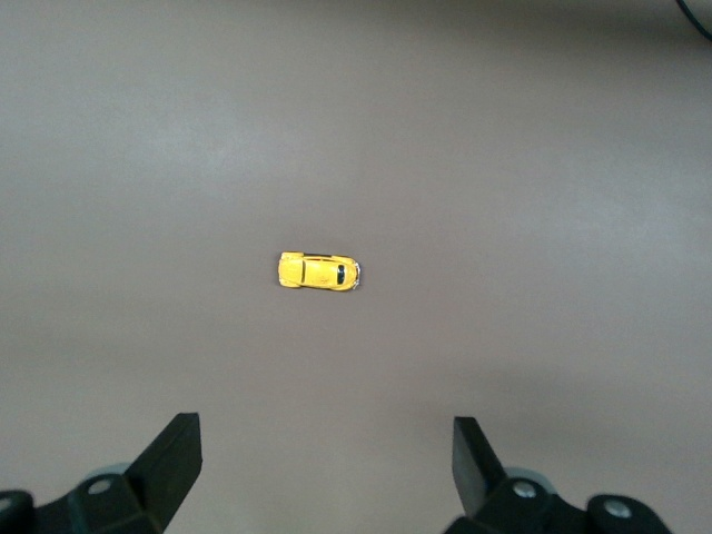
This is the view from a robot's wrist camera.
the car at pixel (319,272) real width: 4.4cm
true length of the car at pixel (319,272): 10.9cm
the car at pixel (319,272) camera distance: 56.3cm
